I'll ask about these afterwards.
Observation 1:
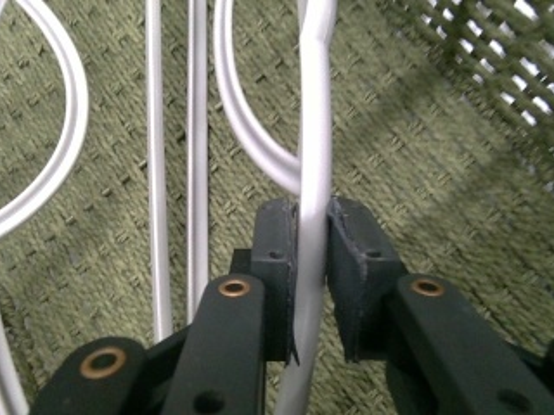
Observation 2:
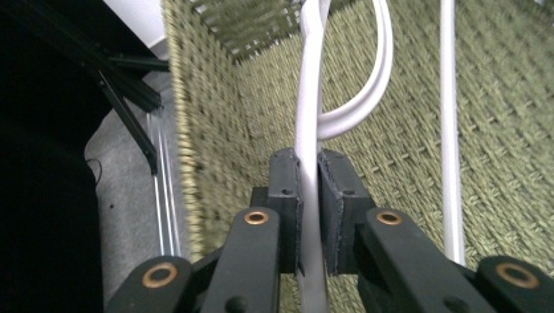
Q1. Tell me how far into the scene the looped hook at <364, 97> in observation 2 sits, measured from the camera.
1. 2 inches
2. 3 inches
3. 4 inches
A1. 3. 4 inches

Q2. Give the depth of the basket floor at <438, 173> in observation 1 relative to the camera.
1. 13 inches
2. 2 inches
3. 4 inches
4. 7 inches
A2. 4. 7 inches

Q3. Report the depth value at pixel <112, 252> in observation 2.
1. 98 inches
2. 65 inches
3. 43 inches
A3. 3. 43 inches

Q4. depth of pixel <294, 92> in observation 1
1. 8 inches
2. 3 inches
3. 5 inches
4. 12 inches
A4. 1. 8 inches

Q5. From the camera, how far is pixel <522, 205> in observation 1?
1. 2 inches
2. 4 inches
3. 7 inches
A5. 3. 7 inches

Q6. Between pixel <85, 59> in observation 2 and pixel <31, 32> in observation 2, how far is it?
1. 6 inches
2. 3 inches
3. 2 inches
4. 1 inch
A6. 1. 6 inches

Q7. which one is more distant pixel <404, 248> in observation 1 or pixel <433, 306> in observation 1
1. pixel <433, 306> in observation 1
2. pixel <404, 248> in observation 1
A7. 2. pixel <404, 248> in observation 1

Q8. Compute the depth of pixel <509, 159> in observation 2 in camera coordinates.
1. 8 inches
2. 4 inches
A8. 1. 8 inches

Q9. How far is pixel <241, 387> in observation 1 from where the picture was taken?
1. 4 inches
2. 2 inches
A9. 2. 2 inches

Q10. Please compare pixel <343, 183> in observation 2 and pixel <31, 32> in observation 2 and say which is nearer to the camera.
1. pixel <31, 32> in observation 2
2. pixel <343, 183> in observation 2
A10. 2. pixel <343, 183> in observation 2

